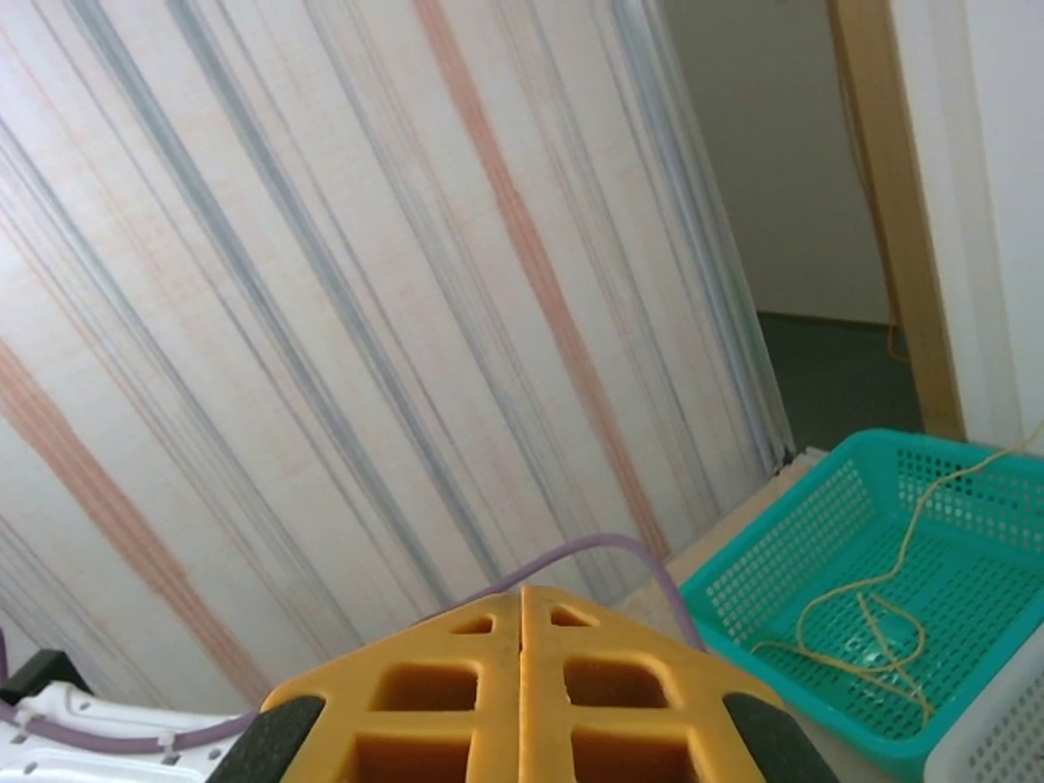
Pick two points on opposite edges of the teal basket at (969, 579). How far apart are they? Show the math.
Actual span ≈ 26.7 cm
Edges: (792, 489), (1009, 656)
Span in pixels = √((1009 - 792)² + (656 - 489)²) = 274 px
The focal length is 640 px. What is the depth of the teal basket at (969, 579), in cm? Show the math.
Distance = focal length · actual span / span in pixels = 640 · 26.7 / 274 = 62.4 cm
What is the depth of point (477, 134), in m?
0.719
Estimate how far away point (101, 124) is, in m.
0.567
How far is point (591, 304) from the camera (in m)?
0.824
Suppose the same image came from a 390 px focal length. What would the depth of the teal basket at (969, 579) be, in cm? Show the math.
Distance = focal length · actual span / span in pixels = 390 · 26.7 / 274 = 38.0 cm
